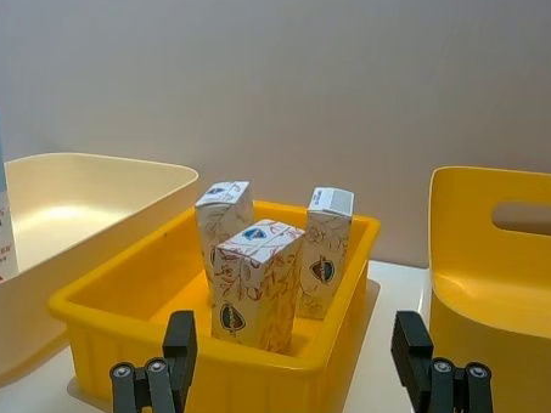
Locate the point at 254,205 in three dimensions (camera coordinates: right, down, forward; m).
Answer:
(-0.021, 0.000, 0.486)

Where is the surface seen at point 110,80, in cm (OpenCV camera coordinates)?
(-20.0, -15.2, 58.0)

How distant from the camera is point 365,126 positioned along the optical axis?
0.49 m

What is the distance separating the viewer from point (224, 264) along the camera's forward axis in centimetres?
30.0

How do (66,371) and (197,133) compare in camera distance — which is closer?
(66,371)

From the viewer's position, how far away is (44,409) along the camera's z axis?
0.987 ft

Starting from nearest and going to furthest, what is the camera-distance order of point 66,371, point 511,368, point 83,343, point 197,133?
1. point 511,368
2. point 83,343
3. point 66,371
4. point 197,133

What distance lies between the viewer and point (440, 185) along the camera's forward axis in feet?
1.49

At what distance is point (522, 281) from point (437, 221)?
105mm

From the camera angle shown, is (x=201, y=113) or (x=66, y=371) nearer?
(x=66, y=371)

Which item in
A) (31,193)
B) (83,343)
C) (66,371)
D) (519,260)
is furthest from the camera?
(31,193)

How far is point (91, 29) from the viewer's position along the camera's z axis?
56.6 cm

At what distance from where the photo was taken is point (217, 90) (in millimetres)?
536

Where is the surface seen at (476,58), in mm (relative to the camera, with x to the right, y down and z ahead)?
(182, -134, 442)

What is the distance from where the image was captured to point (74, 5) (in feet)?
1.85

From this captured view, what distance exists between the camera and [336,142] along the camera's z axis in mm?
509

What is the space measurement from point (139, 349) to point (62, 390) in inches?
3.78

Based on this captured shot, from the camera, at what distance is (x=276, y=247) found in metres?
0.31

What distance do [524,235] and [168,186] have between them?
392mm

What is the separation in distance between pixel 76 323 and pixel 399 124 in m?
0.35

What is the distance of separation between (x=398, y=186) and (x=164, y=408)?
40.8cm

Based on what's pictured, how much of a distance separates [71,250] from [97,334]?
0.10 metres

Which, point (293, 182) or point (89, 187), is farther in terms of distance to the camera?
point (89, 187)
